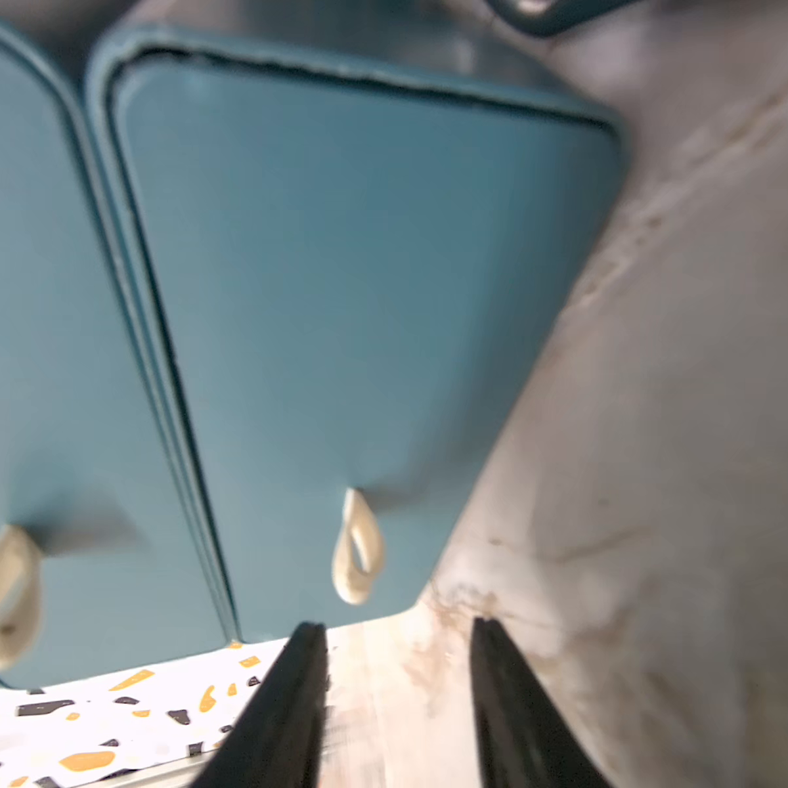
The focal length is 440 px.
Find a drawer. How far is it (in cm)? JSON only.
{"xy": [367, 184], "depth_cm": 6.1}
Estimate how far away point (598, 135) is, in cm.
6.4
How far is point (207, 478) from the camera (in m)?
0.098
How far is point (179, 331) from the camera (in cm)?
7.0
